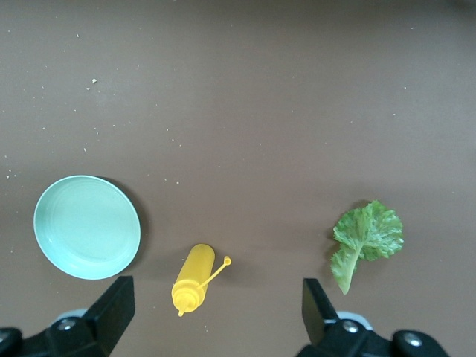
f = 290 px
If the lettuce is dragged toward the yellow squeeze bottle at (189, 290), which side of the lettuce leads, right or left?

left

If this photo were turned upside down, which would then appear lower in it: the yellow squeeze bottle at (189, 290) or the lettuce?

the lettuce

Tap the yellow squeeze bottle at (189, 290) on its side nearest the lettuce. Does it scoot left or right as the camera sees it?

left

